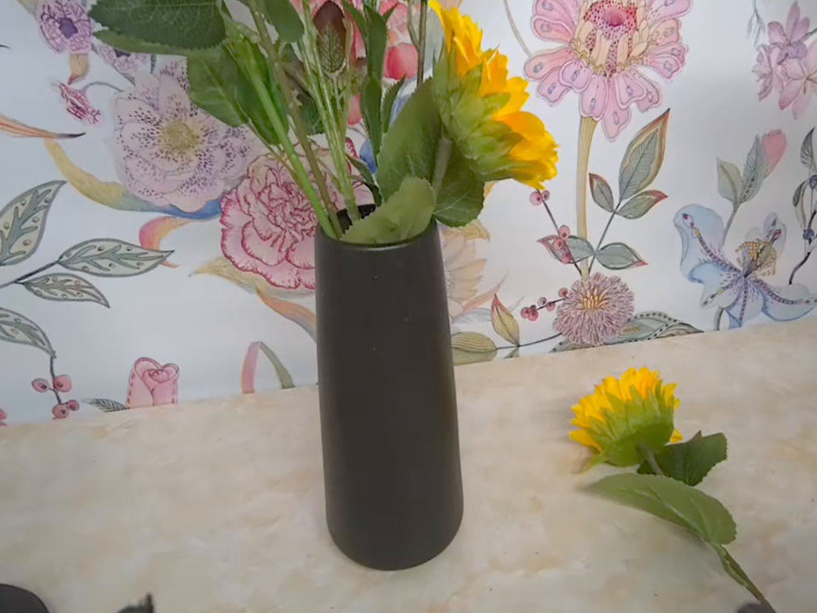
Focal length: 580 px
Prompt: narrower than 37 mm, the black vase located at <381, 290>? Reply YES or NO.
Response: NO.

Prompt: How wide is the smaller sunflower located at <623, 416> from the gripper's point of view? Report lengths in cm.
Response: 8.1 cm.

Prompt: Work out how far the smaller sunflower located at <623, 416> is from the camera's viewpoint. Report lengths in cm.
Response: 43.9 cm.

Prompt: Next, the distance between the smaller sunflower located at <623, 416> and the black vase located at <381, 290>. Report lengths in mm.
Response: 230 mm.

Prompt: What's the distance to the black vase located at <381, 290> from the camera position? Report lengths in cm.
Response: 30.6 cm.

